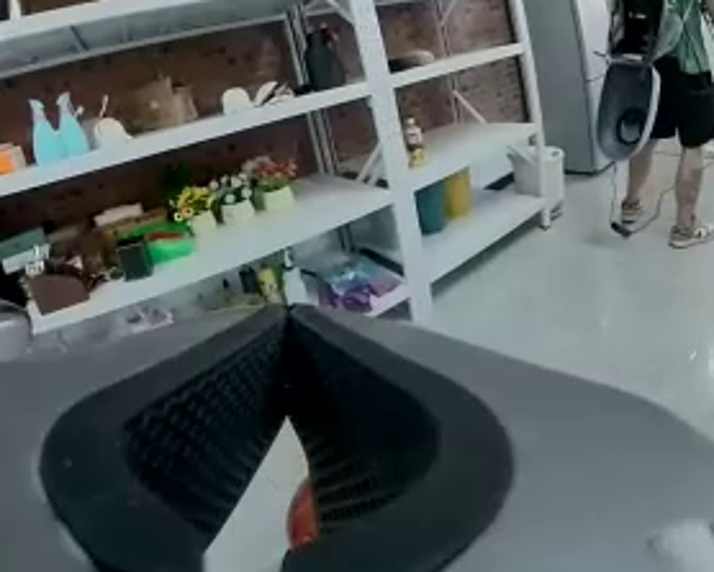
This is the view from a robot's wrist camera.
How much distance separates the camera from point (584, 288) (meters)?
about 1.561 m
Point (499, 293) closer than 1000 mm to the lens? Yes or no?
no
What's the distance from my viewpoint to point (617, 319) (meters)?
about 1.374 m
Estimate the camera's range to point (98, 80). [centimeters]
about 118.1 cm
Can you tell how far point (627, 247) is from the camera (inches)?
about 66.8 in
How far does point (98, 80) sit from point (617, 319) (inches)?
about 86.3 in
